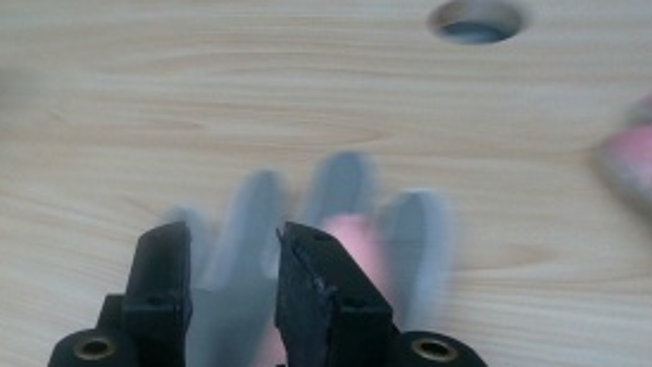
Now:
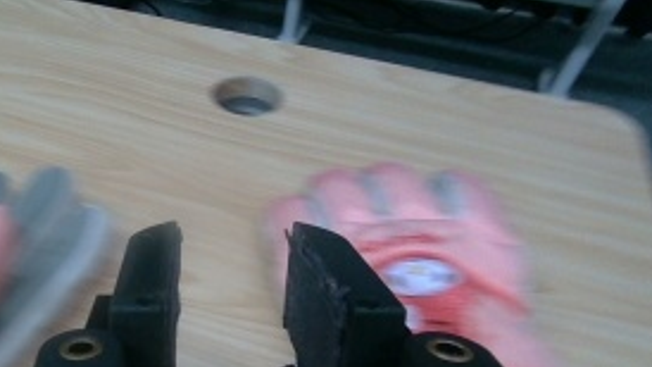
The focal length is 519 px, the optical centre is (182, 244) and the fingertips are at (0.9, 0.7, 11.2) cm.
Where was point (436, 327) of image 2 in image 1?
out of view
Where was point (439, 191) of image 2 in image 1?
out of view
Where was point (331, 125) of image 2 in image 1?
[610, 29]
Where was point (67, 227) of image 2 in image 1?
[397, 222]
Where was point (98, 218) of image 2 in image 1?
[434, 203]
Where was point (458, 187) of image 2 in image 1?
out of view
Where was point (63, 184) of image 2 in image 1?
[363, 172]
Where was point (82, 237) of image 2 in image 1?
[427, 229]
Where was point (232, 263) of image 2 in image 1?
[589, 225]
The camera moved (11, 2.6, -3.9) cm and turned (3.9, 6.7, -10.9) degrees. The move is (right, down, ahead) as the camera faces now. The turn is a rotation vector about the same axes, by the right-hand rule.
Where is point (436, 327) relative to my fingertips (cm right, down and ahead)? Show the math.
Same point in image 1: out of view, so can't triangulate
Depth: about 18.6 cm
Right of the camera = (x - centre x) * depth / focal length = (436 - 182) * 18.6 / 519 = 9.1 cm
Down from the camera = (y - centre y) * depth / focal length = (327 - 244) * 18.6 / 519 = 3.0 cm
Offset = (right, down, depth) - fingertips = (9.1, 3.0, 18.6) - (0.9, 0.7, 11.2) = (8.2, 2.3, 7.4) cm
Between the fingers? no
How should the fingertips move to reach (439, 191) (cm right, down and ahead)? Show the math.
Same point in image 1: out of view, so can't triangulate
Depth: about 24.2 cm
Right of the camera = (x - centre x) * depth / focal length = (439 - 182) * 24.2 / 519 = 12.0 cm
Down from the camera = (y - centre y) * depth / focal length = (191 - 244) * 24.2 / 519 = -2.5 cm
Offset = (right, down, depth) - fingertips = (12.0, -2.5, 24.2) - (0.9, 0.7, 11.2) = (11.1, -3.2, 13.0) cm
Between the fingers? no
